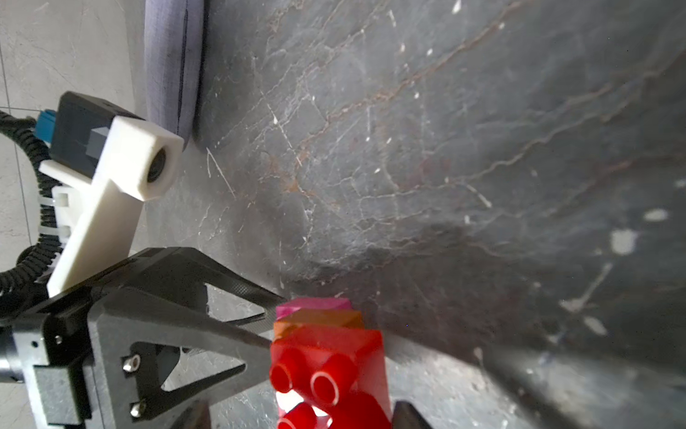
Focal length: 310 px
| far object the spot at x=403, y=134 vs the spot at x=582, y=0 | The spot at x=403, y=134 |
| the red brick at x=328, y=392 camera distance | 0.095 metres |
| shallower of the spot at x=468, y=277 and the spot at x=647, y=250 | The spot at x=647, y=250 |
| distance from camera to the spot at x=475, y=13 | 0.101 metres |
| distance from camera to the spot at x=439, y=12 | 0.108 metres |
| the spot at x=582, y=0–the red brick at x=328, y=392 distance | 0.116 metres |
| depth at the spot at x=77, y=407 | 0.109 metres |
